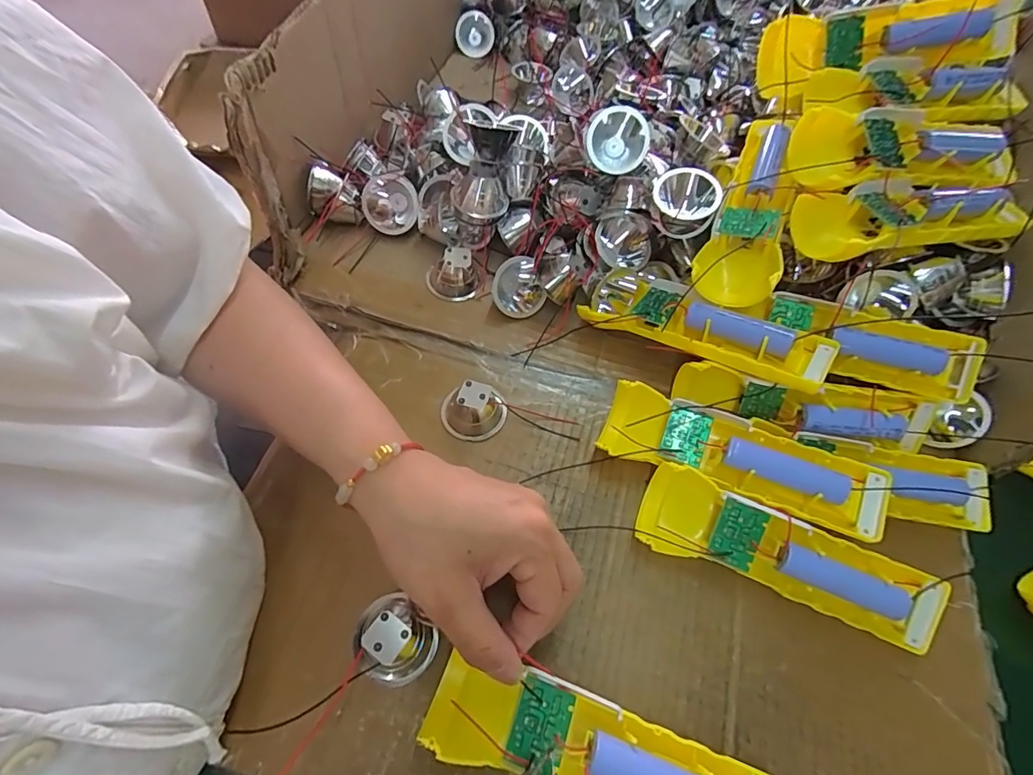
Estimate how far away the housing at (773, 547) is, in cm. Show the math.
Edges: (641, 497), (940, 621)
True span ~ 18.1 cm
Apparent span = sqrt((940 - 641)**2 + (621 - 497)**2) = 324 px
Focal length ~ 490 px
Distance = focal length * true span / apparent span = 490 * 18.1 / 324 = 27.4 cm
